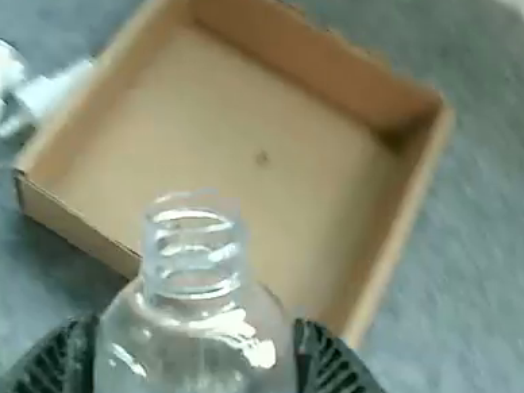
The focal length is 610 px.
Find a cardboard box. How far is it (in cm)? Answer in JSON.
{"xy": [219, 91], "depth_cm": 32.6}
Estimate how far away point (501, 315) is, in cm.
30.9
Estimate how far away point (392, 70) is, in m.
0.31
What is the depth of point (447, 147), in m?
0.34
